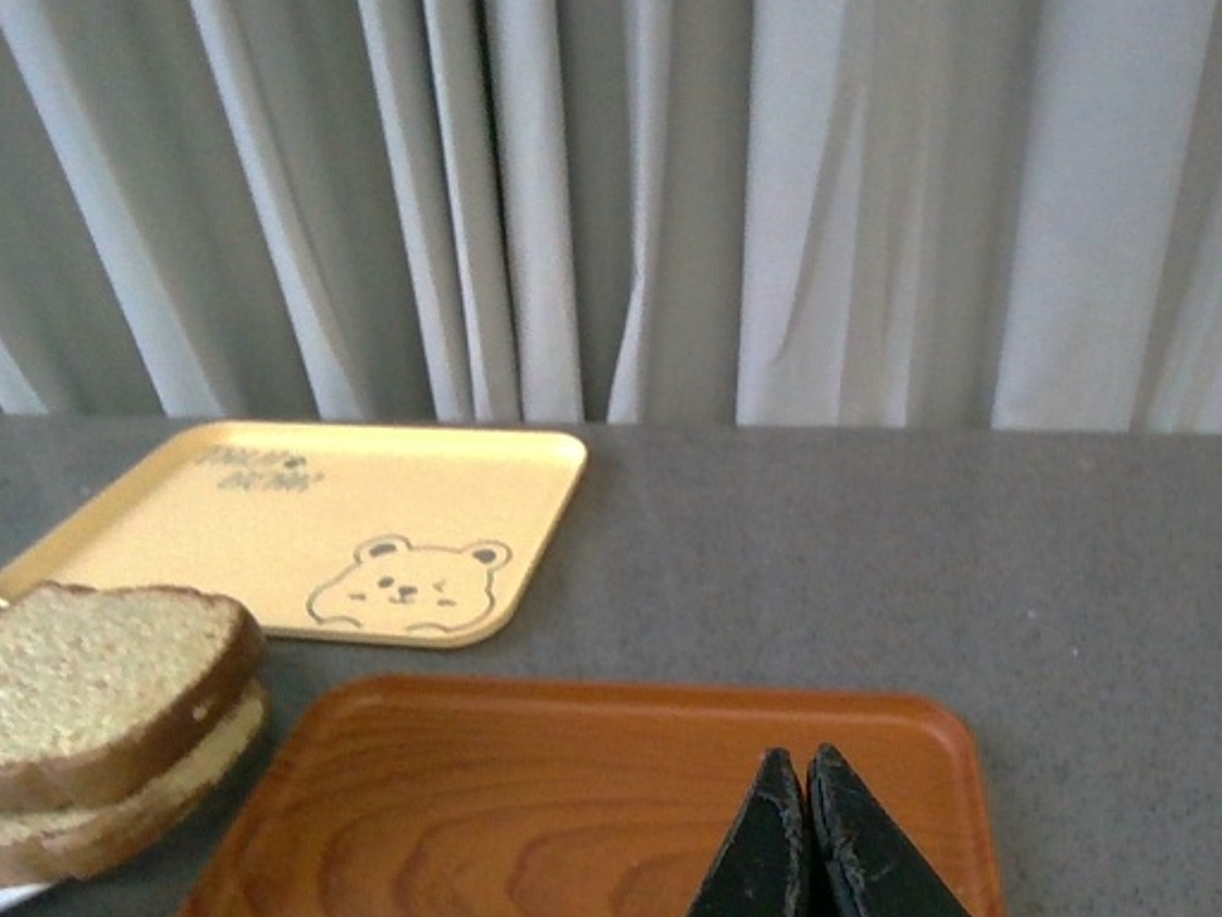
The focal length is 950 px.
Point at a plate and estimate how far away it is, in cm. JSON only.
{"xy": [383, 536], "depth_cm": 59.0}
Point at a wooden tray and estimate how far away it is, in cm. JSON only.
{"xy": [435, 908], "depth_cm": 36.4}
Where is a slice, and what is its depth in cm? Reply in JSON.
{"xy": [91, 686], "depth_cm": 36.1}
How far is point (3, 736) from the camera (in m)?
0.34
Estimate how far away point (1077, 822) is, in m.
0.40
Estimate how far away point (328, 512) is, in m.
0.61
